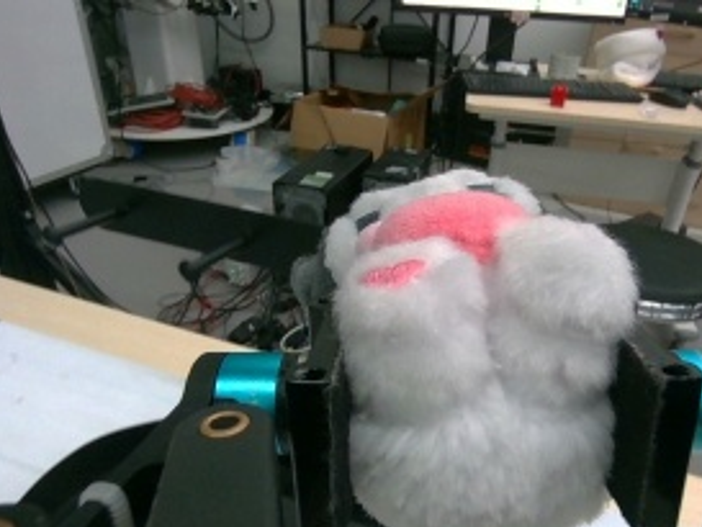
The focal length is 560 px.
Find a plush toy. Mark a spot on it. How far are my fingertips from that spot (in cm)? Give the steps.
Where the fingertips would meet: at (453, 340), depth ≈ 11.2 cm
Plush toy: at (487, 294), depth ≈ 8.7 cm
Ahead = object depth - fingertip depth = 8.7 - 11.2 = -2.5 cm
Right of the fingertips ≈ 0.3 cm
Down from the fingertips ≈ -0.9 cm
Distance = √(ahead² + right² + down²) = √((-2.5)² + 0.3² + (-0.9)²) = 2.7 cm
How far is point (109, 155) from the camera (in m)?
2.350
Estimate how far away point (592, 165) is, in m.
1.729
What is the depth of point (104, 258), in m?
1.871
